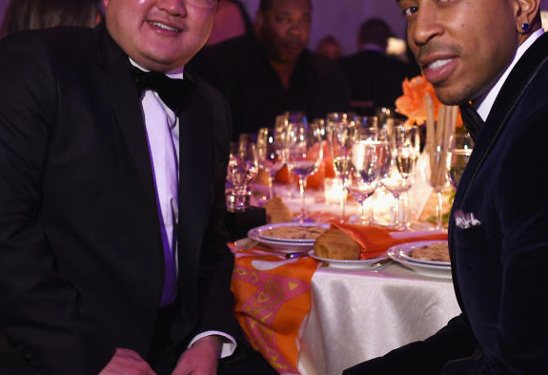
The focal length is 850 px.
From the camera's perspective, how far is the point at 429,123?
2.82 m

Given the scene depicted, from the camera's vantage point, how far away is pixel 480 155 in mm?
1372

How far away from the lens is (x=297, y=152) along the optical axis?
2743mm

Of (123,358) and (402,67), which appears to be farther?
(402,67)

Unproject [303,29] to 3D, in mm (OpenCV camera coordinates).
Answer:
(170, -910, 4841)

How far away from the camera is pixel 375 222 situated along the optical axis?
2640 millimetres

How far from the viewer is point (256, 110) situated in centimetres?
491

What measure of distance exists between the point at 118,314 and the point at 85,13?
1.42 meters

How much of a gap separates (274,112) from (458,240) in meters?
3.63

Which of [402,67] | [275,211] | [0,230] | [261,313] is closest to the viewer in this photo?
[0,230]

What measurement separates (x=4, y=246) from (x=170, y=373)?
53cm

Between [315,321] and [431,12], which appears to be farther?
[315,321]

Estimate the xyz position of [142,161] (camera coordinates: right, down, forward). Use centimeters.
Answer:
(-30, -6, 195)

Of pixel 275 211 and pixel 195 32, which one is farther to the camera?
pixel 275 211

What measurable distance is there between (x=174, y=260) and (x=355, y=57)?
5.90 metres

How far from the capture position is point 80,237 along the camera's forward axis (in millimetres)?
1889

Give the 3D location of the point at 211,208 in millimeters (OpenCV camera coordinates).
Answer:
(-165, 55, 2225)

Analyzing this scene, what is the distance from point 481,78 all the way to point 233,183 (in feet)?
4.82

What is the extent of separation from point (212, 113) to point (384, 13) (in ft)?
31.9

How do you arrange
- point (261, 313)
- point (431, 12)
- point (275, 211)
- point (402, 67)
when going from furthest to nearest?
point (402, 67) > point (275, 211) > point (261, 313) > point (431, 12)

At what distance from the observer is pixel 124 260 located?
6.20 feet

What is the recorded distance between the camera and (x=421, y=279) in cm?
200

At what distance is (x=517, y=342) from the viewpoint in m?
1.17
